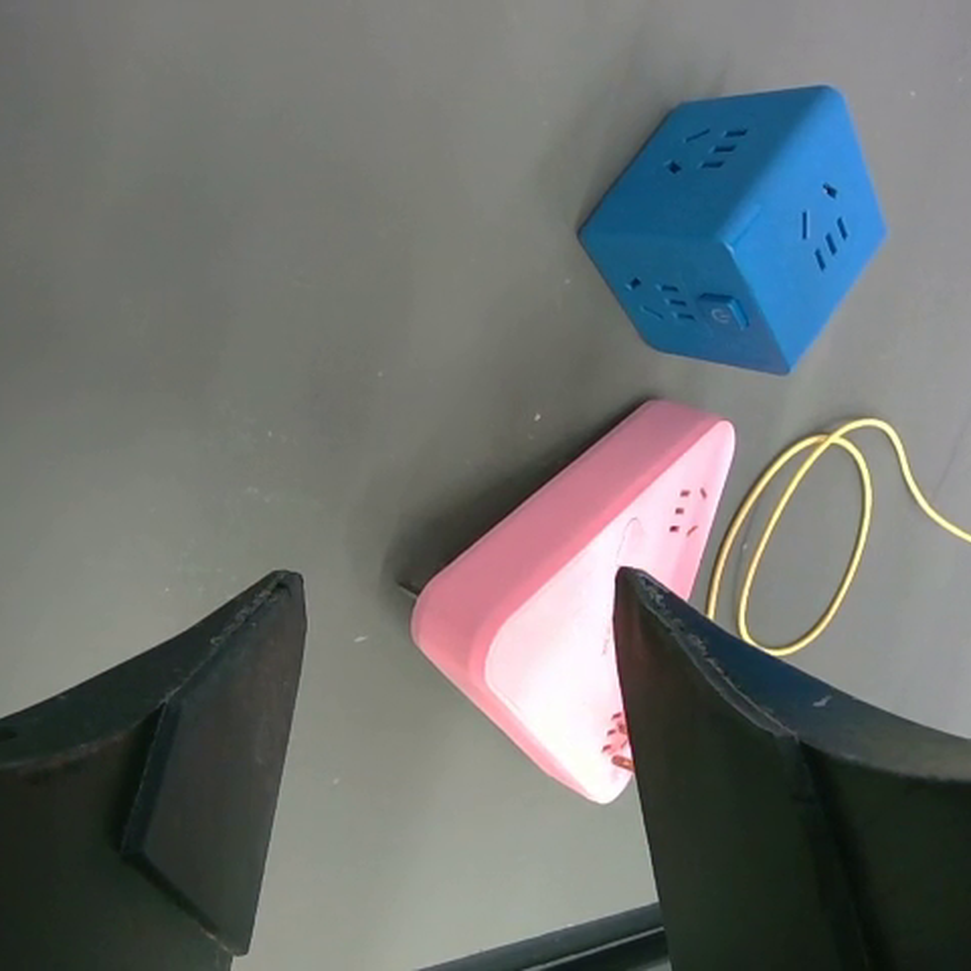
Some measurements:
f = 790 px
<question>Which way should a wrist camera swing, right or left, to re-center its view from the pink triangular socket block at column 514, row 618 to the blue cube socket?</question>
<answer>right</answer>
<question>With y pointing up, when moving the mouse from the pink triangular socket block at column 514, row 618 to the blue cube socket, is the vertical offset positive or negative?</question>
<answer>positive</answer>
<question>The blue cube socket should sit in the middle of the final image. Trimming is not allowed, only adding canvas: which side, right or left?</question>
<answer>right</answer>
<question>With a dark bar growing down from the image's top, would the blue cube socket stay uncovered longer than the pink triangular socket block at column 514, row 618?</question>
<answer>no</answer>
